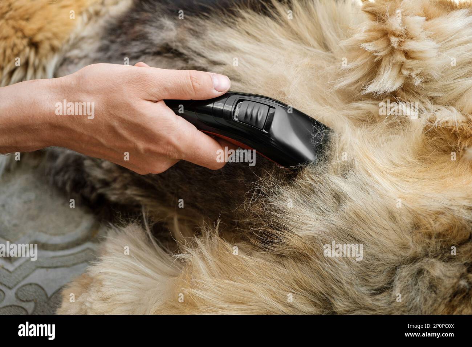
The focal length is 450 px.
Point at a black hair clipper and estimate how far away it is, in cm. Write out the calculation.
Position in the image: (257, 125)
Edges: (166, 100), (322, 144)
Span in pixels = sqrt((322 - 166)**2 + (144 - 100)**2) = 162 px
True span ~ 12.7 cm
Distance from the camera = focal length * true span / span in pixels = 450 * 12.7 / 162 = 35.3 cm
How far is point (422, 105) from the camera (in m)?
0.361
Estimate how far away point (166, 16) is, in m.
0.452
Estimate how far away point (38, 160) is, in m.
0.513
